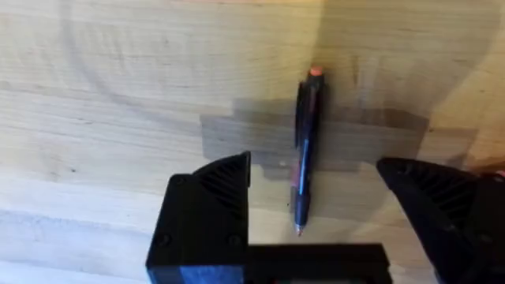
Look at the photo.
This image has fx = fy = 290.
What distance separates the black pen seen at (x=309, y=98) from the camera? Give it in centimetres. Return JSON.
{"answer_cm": 17.6}
